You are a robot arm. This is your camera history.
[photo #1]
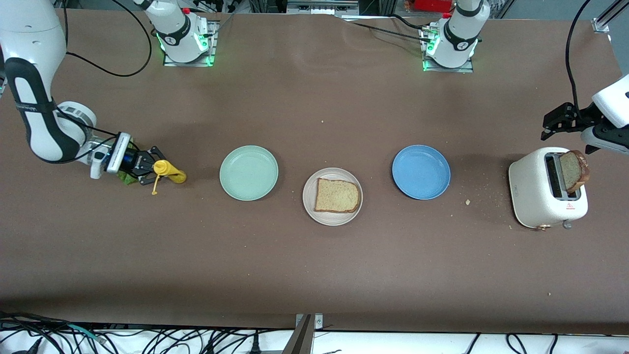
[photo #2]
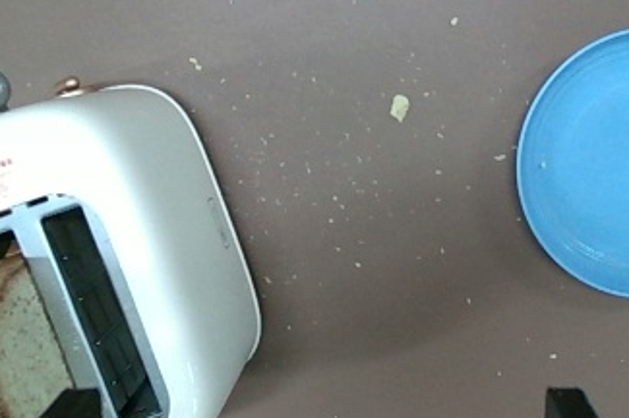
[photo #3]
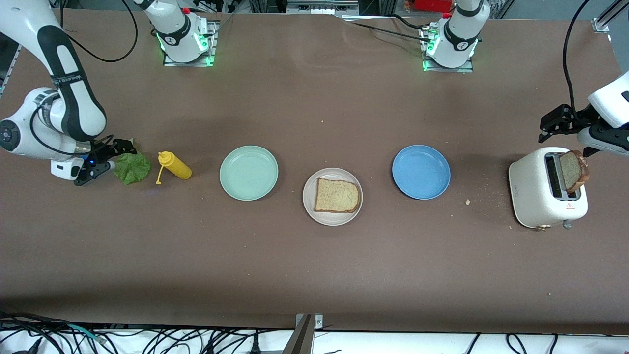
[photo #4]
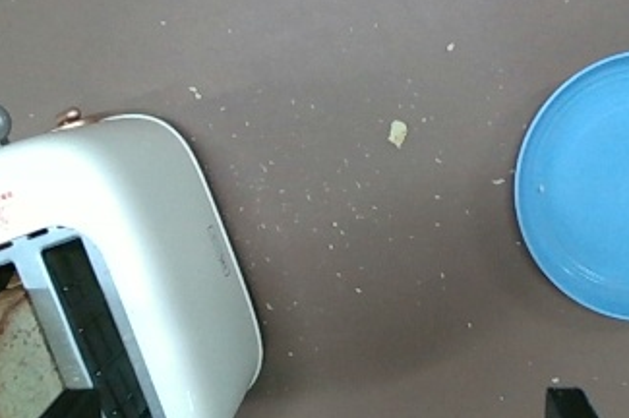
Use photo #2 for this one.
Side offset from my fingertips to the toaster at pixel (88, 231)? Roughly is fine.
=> left by 15 centimetres
